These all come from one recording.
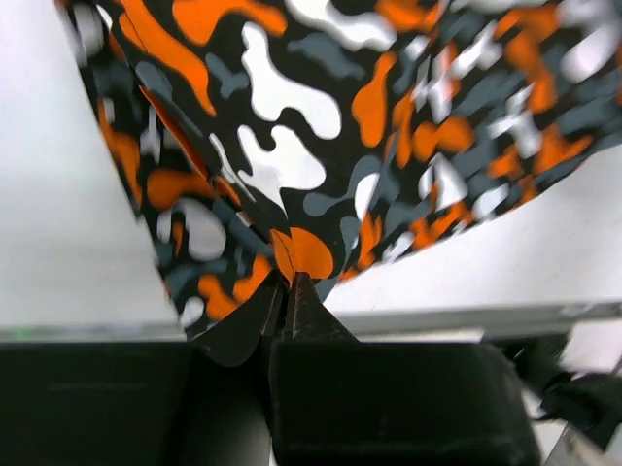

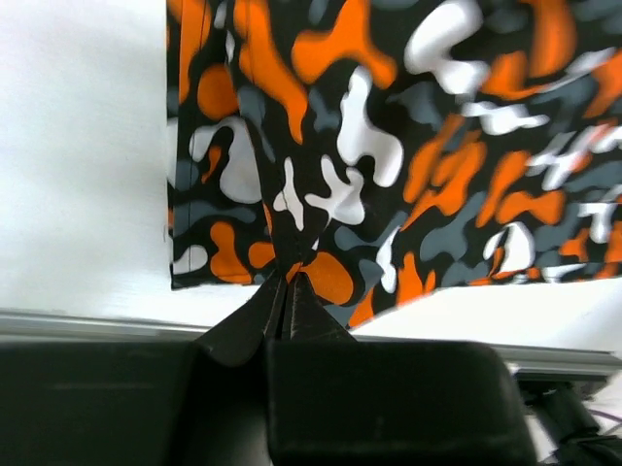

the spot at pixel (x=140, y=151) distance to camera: 20.7 centimeters
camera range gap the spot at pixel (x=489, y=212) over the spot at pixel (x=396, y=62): 9.2 centimeters
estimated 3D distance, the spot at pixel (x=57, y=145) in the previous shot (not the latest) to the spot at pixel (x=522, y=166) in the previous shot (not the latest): 37.5 centimeters
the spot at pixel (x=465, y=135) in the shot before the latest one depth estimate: 32.7 centimeters
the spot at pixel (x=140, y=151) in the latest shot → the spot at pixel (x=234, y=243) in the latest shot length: 8.1 centimeters
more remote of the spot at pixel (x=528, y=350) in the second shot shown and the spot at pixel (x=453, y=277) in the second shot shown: The spot at pixel (x=528, y=350) in the second shot shown
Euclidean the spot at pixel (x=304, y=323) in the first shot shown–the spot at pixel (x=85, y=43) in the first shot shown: 22.6 centimeters
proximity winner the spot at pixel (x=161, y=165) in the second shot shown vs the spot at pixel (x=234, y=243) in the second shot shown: The spot at pixel (x=161, y=165) in the second shot shown
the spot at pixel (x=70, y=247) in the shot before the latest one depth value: 26.9 centimeters
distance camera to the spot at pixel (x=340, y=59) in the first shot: 22.8 centimeters
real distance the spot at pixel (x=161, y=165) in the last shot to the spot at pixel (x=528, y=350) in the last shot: 45.3 centimeters
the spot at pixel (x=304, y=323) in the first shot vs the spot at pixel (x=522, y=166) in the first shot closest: The spot at pixel (x=304, y=323) in the first shot
